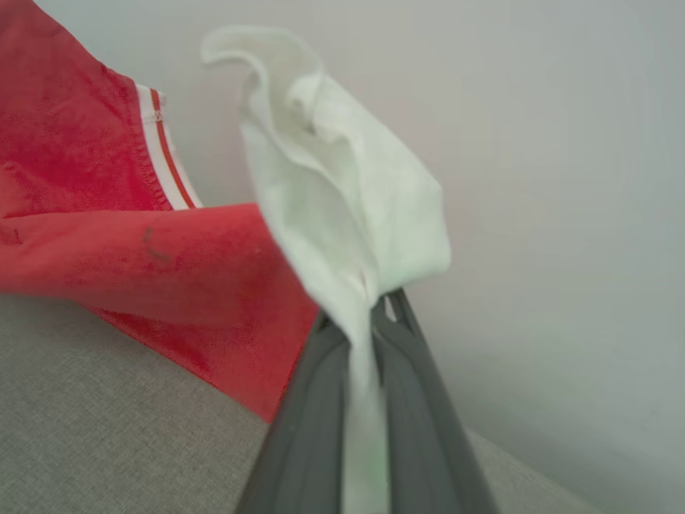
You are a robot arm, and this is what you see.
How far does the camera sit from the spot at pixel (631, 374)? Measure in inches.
13.2 in
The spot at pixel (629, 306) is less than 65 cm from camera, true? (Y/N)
Y
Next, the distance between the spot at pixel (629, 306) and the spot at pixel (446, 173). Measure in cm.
18.9 cm
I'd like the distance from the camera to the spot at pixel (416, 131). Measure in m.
0.298 m
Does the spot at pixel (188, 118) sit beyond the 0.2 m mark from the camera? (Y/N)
Y
